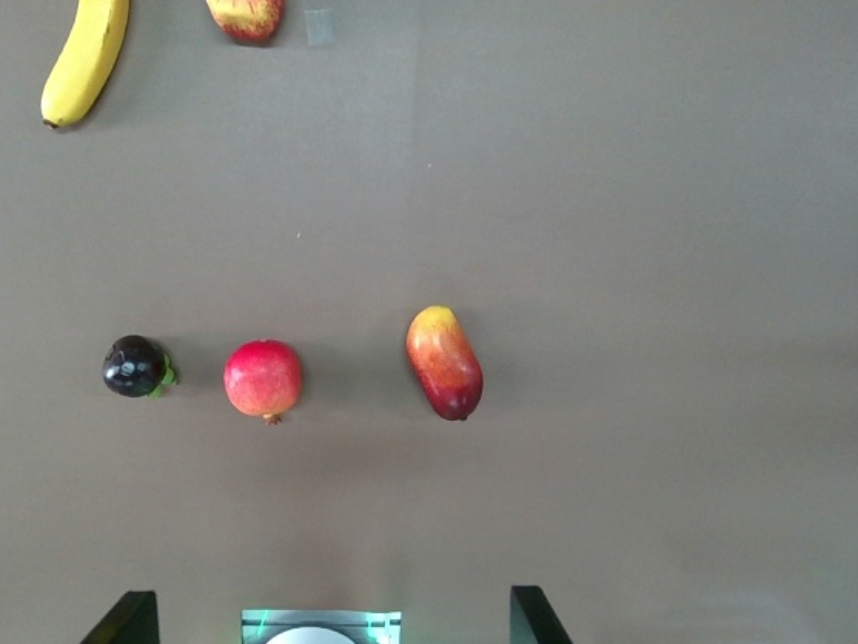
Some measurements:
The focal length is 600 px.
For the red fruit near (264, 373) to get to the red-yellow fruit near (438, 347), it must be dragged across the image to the right.
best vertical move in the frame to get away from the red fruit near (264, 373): down
